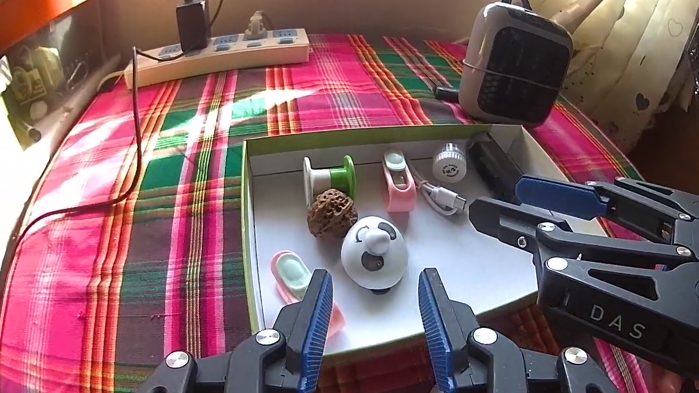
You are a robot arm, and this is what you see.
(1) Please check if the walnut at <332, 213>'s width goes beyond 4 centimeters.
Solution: no
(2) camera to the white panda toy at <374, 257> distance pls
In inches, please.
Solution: 6.5 inches
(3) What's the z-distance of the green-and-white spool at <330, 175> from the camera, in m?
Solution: 0.193 meters
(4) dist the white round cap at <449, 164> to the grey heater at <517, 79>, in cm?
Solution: 13.9 centimeters
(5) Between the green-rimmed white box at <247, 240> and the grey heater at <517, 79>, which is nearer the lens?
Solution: the green-rimmed white box
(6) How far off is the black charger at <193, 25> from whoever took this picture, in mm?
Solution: 289 millimeters
